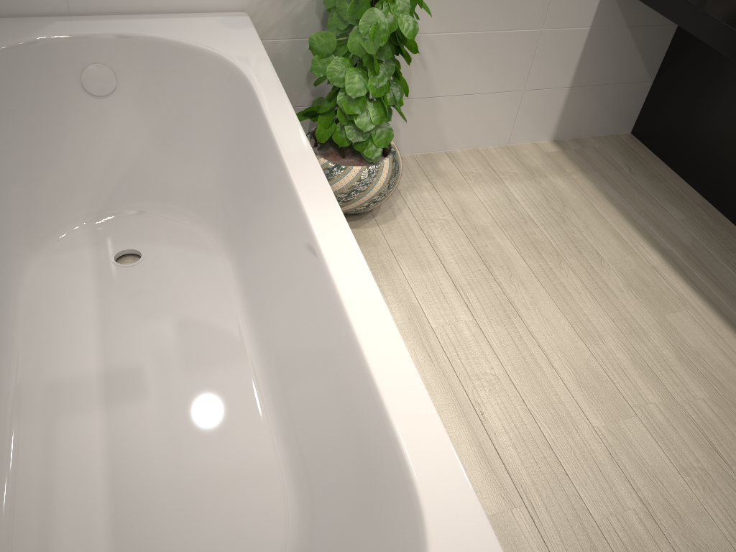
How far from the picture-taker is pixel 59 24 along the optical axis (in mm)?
1957

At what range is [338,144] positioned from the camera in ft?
7.42

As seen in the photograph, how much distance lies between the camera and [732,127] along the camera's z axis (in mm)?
2671

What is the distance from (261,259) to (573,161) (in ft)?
5.78

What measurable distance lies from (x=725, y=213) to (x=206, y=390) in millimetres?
2298

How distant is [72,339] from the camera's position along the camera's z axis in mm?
1869

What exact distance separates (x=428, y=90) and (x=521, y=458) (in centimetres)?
154

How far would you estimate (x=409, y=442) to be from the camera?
101 cm

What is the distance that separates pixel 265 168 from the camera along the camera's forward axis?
1717 millimetres

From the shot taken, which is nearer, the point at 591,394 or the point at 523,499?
the point at 523,499

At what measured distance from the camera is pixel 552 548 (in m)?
1.60

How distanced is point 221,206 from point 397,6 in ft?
2.88

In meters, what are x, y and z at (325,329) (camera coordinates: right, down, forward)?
(-0.09, 0.15, 1.32)

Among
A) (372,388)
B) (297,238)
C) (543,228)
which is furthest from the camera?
(543,228)

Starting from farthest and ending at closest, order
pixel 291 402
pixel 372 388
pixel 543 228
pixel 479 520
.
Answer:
pixel 543 228
pixel 291 402
pixel 372 388
pixel 479 520

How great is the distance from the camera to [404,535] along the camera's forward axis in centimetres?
97

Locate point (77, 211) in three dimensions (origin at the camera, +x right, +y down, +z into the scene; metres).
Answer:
(-1.01, -0.15, 2.21)

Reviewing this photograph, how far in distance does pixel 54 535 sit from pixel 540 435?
1279 mm

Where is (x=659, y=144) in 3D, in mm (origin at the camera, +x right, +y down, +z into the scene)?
(1400, -533, 3061)

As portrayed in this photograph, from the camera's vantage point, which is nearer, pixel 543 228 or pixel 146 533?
pixel 146 533

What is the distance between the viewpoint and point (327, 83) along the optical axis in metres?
2.24

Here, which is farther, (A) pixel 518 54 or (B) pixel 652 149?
(B) pixel 652 149

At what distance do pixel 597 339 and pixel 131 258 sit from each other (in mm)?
1615
